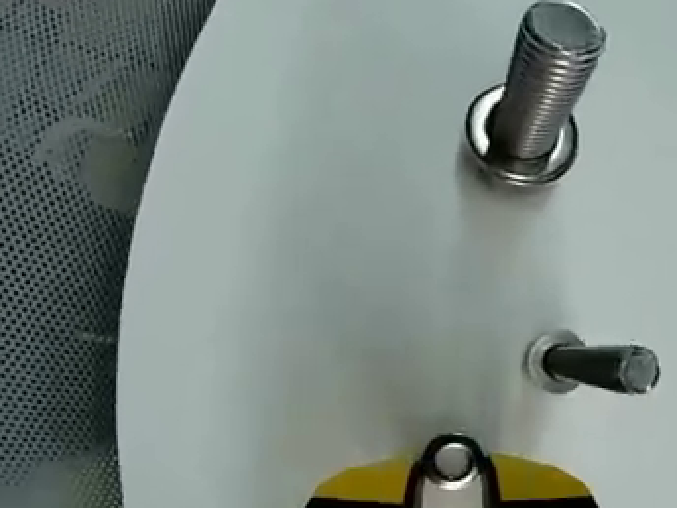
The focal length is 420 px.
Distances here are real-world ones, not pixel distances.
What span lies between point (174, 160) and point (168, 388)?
3.54 inches

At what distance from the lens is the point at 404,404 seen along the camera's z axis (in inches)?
4.78

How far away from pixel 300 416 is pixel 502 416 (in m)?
0.07

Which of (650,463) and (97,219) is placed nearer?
(650,463)

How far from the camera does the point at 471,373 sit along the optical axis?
11.9 centimetres

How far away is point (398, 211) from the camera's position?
0.445 feet

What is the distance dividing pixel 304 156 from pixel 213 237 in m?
0.04

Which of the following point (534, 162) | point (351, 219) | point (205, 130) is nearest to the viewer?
point (534, 162)

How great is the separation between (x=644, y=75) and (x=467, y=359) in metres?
0.14

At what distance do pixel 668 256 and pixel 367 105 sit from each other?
0.12m

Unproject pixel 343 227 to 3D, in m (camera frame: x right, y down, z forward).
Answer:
(0.002, -0.009, 0.139)

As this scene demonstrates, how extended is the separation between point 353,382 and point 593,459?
0.272 feet

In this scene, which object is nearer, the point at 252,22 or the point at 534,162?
the point at 534,162

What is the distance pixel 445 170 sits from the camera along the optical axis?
0.444 feet

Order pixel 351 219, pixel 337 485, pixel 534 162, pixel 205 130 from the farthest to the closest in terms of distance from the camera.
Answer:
pixel 205 130 > pixel 351 219 > pixel 534 162 > pixel 337 485

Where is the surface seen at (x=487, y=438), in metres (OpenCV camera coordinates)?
(0.044, 0.057, 0.113)

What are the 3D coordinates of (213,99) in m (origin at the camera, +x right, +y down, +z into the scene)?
(-0.057, -0.066, 0.166)

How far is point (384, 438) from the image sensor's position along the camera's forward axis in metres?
0.12

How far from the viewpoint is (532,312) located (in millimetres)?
118

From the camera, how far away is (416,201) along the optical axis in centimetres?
13.5

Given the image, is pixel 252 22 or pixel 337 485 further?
pixel 252 22

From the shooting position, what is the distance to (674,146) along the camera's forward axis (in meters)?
0.12

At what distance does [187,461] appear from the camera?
0.13 meters
